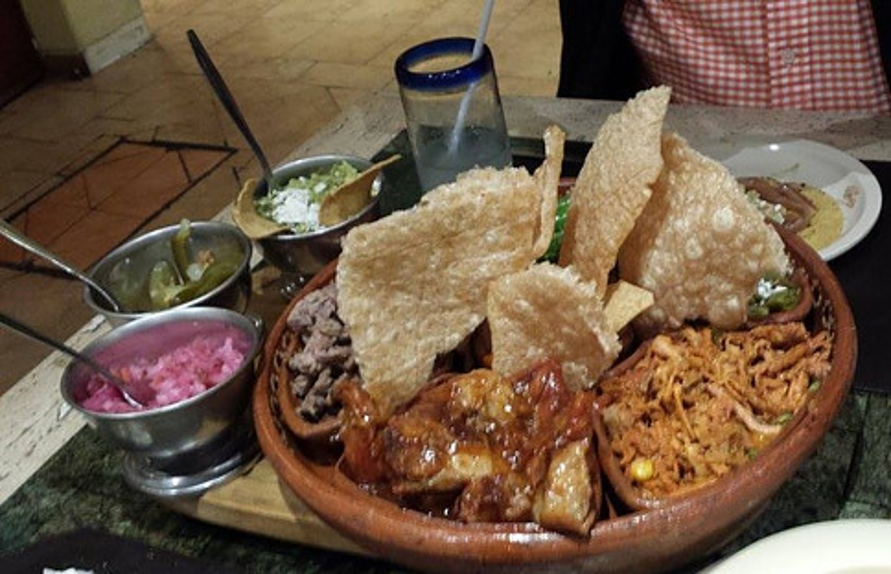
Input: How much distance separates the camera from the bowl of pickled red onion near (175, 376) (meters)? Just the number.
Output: 0.911
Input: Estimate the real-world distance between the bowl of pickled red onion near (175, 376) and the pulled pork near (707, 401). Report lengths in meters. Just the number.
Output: 0.331
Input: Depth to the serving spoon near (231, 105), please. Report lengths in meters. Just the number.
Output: 1.093
